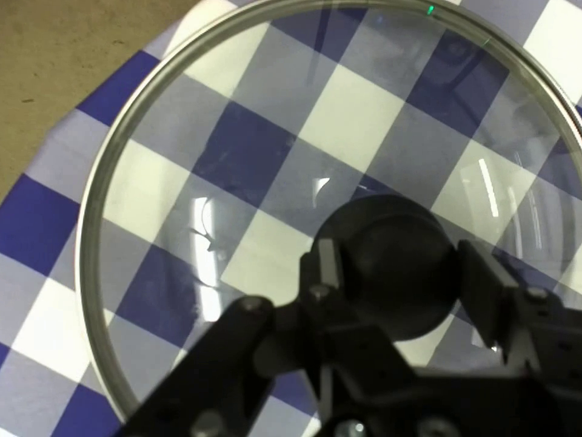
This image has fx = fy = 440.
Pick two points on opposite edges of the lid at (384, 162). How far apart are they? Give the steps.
Actual span ≈ 23.2 cm
Endpoints: (78, 236), (578, 116)
Span in the image = √((578 - 78)² + (236 - 116)²) = 514 px
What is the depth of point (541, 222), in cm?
23.7
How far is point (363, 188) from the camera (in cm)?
23.8
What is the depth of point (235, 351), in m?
0.10
